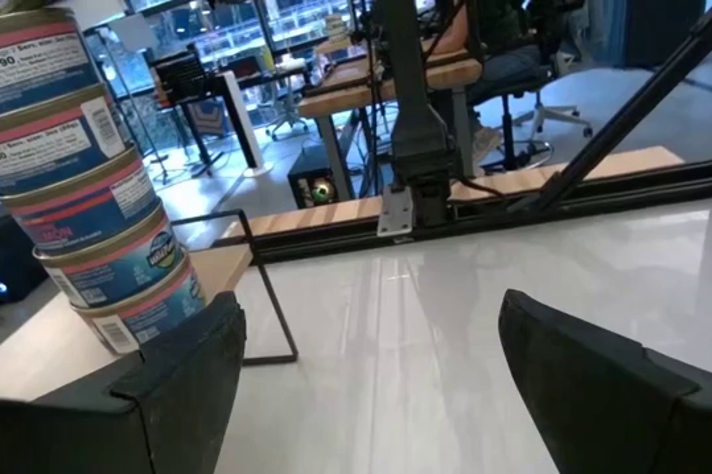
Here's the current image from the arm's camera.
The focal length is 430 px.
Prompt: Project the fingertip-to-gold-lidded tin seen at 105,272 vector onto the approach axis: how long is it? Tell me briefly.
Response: Something like 5.7 in.

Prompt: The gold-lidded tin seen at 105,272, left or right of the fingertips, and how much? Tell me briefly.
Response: Something like 6.0 in to the left.

